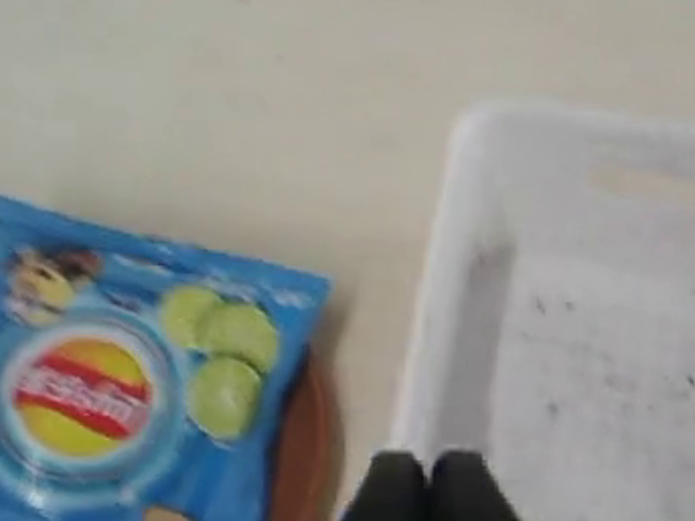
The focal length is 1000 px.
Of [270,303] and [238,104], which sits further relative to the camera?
[238,104]

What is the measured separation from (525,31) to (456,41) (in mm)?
30

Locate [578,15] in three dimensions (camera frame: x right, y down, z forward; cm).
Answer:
(10.0, -10.6, 43.1)

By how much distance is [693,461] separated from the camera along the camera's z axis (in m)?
0.35

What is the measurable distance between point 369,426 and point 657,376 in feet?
0.36

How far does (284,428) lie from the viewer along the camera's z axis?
358 millimetres

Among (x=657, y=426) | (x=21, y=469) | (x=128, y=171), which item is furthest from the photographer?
(x=128, y=171)

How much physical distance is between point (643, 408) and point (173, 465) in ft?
0.56

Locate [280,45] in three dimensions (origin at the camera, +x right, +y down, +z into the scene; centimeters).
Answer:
(-2.9, -9.3, 43.7)

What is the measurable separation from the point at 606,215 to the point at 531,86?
8.8 cm

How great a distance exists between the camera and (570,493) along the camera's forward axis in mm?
352

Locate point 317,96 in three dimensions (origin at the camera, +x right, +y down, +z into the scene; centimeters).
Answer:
(-1.3, -7.0, 42.6)

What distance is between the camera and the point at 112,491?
12.76 inches

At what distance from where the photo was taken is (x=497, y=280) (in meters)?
0.39

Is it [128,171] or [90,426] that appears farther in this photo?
[128,171]

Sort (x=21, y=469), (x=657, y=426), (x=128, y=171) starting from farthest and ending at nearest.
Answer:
(x=128, y=171), (x=657, y=426), (x=21, y=469)

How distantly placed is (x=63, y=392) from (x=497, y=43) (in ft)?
0.75

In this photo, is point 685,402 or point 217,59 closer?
point 685,402

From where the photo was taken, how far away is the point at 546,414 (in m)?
0.36

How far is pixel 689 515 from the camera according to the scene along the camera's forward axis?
34.6cm

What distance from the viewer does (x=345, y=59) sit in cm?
43.2

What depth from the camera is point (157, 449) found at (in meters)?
0.33

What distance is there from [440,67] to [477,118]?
0.12 m
